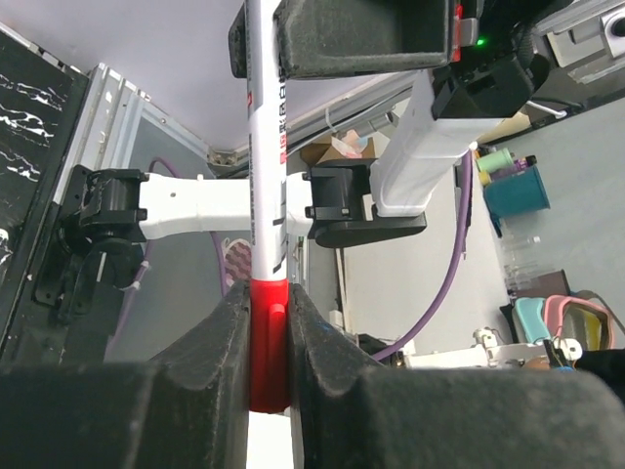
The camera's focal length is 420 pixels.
* **the spot at x=63, y=83 depth estimate:** 22.7 inches
* **the spot at x=149, y=81 depth value:** 26.9 inches
* **which nearer the spot at x=414, y=292 or the spot at x=266, y=47:** The spot at x=266, y=47
* **true distance the spot at x=149, y=81 to the spot at x=280, y=338:** 27.0 inches
* **straight-line distance the spot at x=266, y=47 to the spot at x=63, y=83:** 23.8 inches
* **far object the spot at x=137, y=289 vs the spot at x=280, y=338:** The spot at x=137, y=289
